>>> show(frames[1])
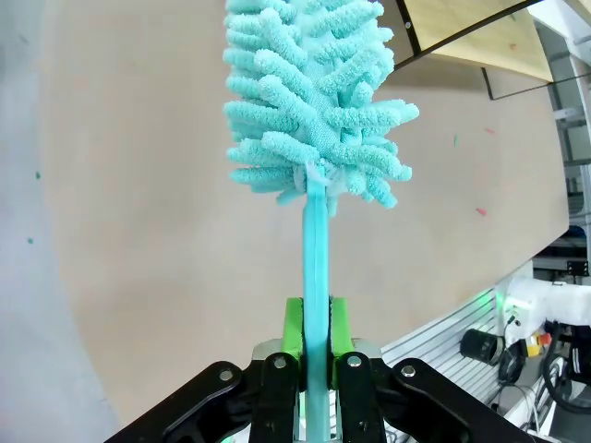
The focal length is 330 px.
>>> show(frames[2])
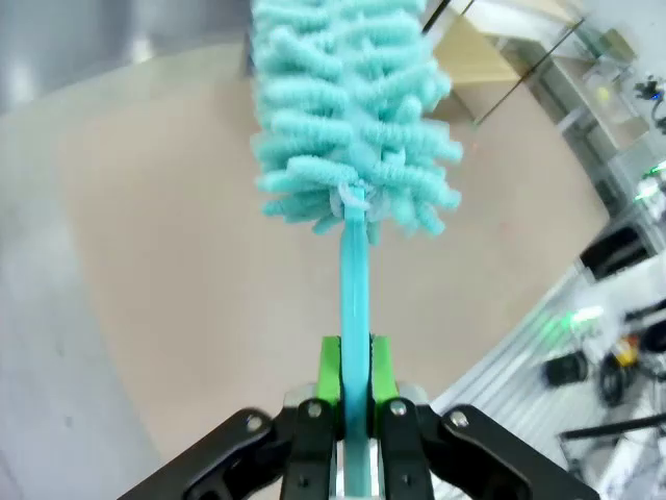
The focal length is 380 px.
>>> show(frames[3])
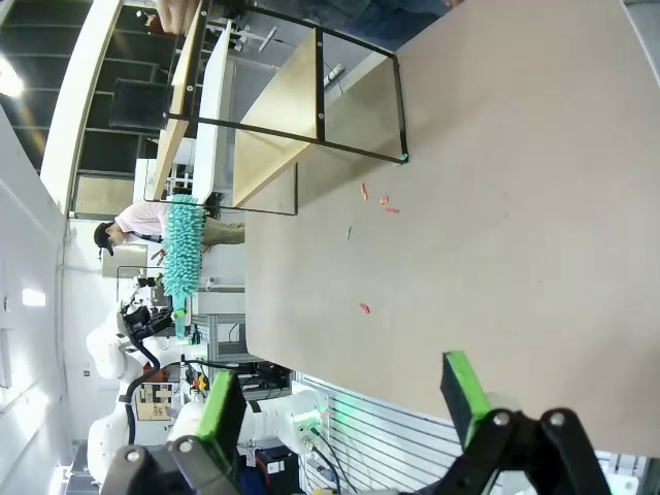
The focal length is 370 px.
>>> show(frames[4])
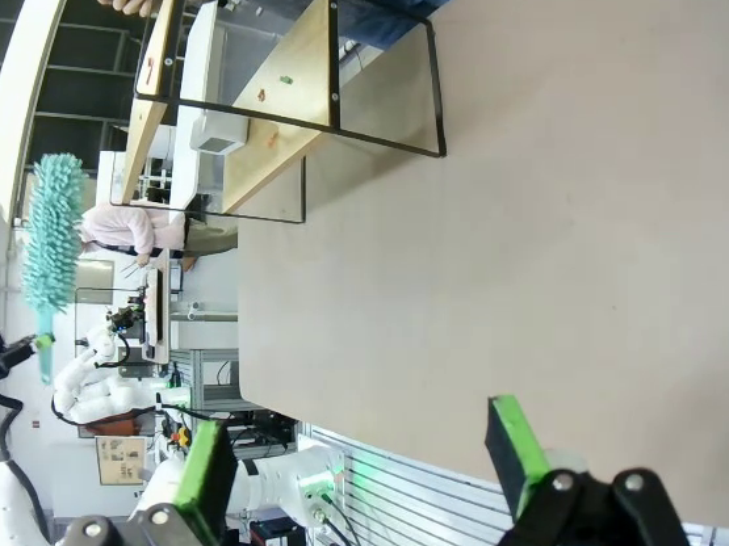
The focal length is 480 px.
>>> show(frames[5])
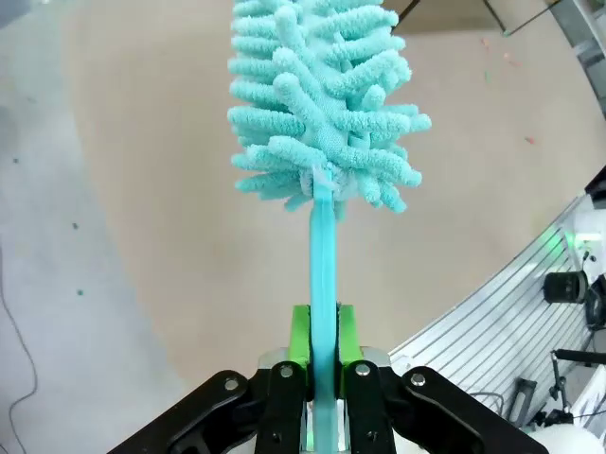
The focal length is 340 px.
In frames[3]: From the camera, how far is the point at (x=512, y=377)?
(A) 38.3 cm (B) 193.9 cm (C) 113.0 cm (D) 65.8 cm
A
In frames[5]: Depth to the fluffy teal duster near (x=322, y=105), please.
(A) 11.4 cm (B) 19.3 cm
A
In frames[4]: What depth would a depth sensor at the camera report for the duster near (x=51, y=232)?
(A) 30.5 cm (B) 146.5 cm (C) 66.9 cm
C
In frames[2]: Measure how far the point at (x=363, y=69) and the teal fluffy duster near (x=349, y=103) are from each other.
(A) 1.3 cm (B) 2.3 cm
A
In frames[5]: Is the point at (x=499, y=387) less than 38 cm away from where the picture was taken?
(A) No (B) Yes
A
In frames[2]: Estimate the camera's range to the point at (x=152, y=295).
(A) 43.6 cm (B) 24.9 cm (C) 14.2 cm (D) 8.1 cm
A
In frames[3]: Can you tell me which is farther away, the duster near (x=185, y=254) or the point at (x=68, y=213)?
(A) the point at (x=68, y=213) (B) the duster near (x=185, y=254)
A
